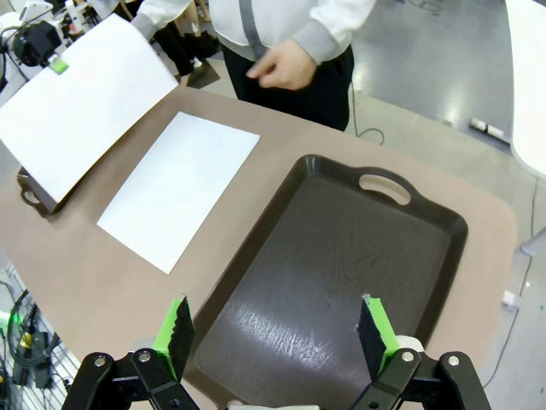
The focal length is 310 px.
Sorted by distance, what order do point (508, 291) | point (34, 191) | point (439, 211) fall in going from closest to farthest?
point (439, 211) → point (34, 191) → point (508, 291)

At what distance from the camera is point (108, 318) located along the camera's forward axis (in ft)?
1.462

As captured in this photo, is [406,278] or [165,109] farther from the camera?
[165,109]

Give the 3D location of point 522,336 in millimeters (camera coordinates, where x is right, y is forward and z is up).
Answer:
(1190, 1033, -585)

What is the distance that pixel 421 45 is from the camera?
6.518 feet

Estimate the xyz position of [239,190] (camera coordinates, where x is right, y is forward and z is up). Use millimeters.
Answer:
(-58, 513, 38)

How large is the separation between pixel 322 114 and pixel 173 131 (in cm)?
42.6

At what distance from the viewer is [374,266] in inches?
16.22

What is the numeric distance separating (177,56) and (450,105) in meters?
1.902

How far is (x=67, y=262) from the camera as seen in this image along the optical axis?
1.676 ft

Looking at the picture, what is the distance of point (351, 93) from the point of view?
1.810m

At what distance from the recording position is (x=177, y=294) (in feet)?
1.469

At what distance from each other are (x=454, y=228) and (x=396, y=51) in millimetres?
2114

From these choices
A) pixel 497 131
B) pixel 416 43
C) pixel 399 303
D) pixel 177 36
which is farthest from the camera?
pixel 416 43

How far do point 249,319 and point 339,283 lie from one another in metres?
0.133

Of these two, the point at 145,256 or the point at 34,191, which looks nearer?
the point at 145,256

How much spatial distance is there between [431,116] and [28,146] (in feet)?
6.359

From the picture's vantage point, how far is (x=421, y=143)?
1586mm

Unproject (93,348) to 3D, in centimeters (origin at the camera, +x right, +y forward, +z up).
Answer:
(-30.6, 42.3, -22.9)

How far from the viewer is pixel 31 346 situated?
1.829 ft

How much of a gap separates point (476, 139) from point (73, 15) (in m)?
3.471

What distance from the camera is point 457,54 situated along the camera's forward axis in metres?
1.899
